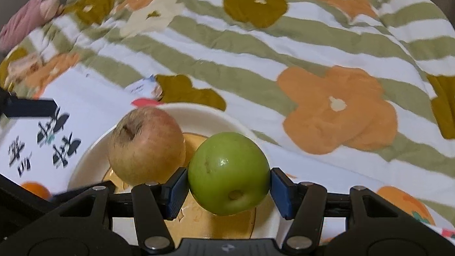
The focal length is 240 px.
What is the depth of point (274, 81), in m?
0.534
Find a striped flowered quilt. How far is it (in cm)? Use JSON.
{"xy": [357, 79], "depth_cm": 50.1}
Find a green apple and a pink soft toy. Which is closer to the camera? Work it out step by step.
Green apple: at (227, 171), depth ≈ 12.1 cm
Pink soft toy: at (44, 7), depth ≈ 78.3 cm
Compare the depths: 12.1 < 78.3
Closer to the camera: green apple
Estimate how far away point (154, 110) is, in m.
0.202
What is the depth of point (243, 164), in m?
0.123
